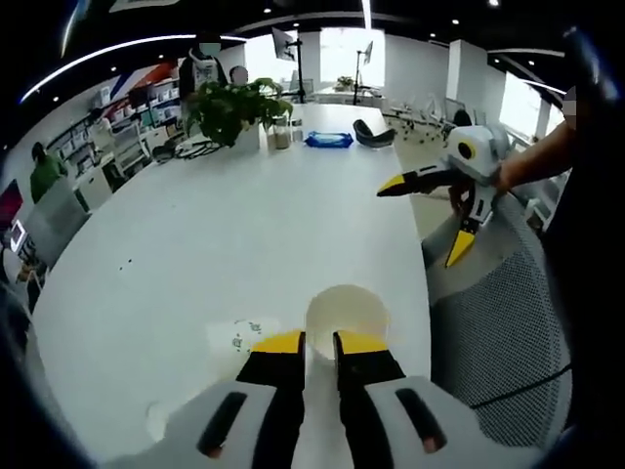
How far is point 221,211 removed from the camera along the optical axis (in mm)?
436

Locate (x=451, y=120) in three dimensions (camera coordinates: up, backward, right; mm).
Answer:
(1469, -1964, 1741)

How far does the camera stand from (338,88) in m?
3.222

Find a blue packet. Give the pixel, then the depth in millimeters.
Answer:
(327, 140), 693 millimeters

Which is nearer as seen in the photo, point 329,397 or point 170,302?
point 329,397

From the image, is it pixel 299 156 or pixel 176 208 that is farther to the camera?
pixel 299 156

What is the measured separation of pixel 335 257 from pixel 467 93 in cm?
495.6

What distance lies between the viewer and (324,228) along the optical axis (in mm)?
389

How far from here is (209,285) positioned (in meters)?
0.293

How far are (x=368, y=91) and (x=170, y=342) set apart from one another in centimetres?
374.2

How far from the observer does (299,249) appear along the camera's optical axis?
35.0cm

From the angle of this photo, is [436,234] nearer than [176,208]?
Yes

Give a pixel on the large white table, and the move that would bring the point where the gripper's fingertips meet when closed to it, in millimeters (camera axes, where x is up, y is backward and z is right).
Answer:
(225, 234), offset (48, -255, -180)

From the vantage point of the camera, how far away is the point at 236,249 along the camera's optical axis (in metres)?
0.350

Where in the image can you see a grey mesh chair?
(488, 322)

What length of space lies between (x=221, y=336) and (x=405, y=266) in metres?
0.289

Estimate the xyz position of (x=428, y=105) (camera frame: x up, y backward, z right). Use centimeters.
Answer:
(262.5, -316.3, 225.6)

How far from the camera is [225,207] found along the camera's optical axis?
447 millimetres

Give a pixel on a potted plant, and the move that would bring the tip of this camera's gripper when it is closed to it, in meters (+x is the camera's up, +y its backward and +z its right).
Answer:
(234, 107), offset (0.442, -0.394, -0.255)

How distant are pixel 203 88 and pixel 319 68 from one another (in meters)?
5.049

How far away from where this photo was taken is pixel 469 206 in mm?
216
